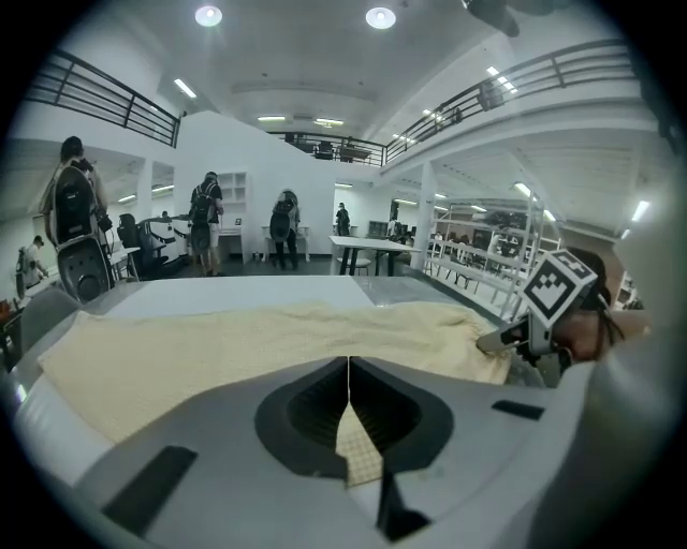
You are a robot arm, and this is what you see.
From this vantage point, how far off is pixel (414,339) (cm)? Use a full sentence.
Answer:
The depth of pixel (414,339) is 24.8 cm.
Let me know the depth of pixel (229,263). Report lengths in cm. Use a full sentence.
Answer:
Measured from the camera, pixel (229,263) is 304.4 cm away.
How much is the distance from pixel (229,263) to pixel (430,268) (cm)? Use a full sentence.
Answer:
A string stretched from pixel (229,263) to pixel (430,268) would measure 471.7 cm.
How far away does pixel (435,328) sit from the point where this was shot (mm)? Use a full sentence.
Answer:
Along the camera's viewing axis, pixel (435,328) is 265 mm out.
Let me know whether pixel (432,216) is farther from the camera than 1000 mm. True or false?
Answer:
true
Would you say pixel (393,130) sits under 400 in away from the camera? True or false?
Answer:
true
